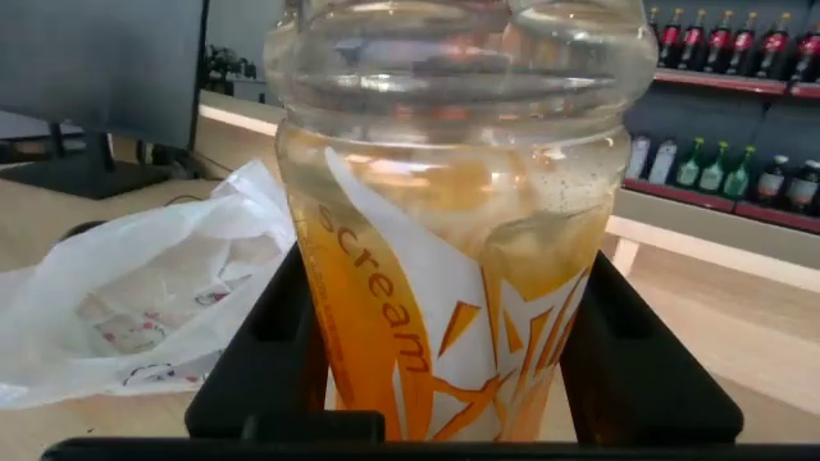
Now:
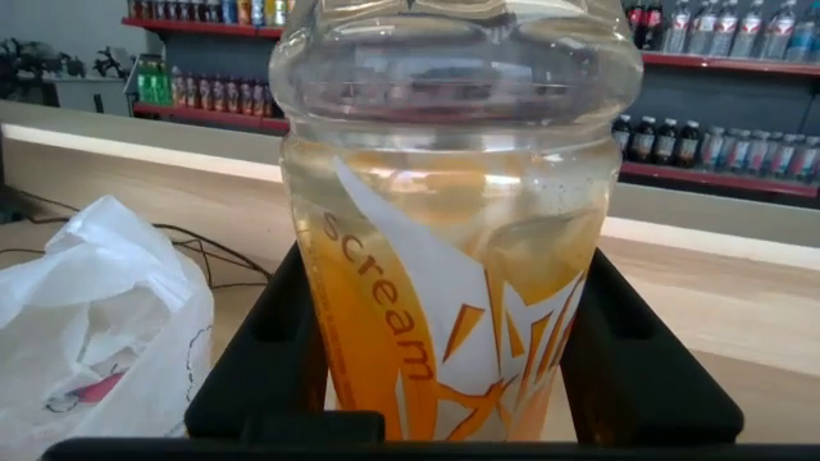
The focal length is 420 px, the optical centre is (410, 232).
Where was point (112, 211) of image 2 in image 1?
[258, 172]
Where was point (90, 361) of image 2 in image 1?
[225, 278]
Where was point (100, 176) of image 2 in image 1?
[254, 151]
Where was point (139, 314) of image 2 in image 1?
[262, 253]
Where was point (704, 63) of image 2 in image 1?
out of view
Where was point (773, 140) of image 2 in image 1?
out of view
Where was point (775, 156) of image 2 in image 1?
out of view
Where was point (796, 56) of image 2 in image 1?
out of view
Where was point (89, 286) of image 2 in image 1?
[233, 226]
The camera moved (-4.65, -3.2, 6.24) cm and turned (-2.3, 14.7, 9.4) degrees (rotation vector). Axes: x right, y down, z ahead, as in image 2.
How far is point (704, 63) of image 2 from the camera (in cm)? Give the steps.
In image 1: out of view, so can't triangulate
Estimated depth ≈ 155.7 cm
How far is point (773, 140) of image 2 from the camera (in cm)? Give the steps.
In image 1: out of view, so can't triangulate
Estimated depth ≈ 157.4 cm
